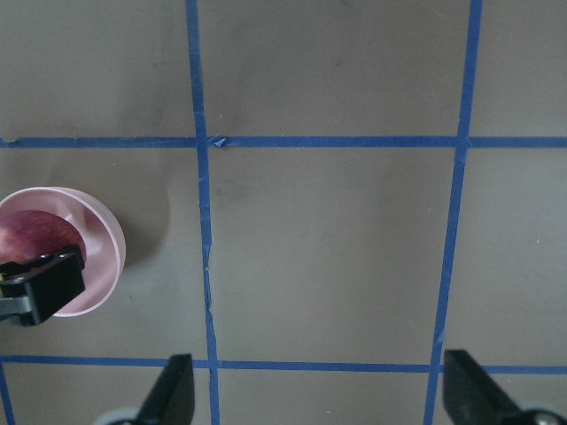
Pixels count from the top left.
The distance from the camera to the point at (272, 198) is 0.387m.
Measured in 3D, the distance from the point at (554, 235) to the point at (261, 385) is 0.331m.
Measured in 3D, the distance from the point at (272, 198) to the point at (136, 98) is 0.151m.
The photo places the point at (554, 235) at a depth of 0.387m.
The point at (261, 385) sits 0.448m from the camera.
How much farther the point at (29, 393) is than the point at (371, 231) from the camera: 0.072m.
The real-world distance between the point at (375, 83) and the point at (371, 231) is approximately 0.135m.
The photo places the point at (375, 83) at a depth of 0.355m.
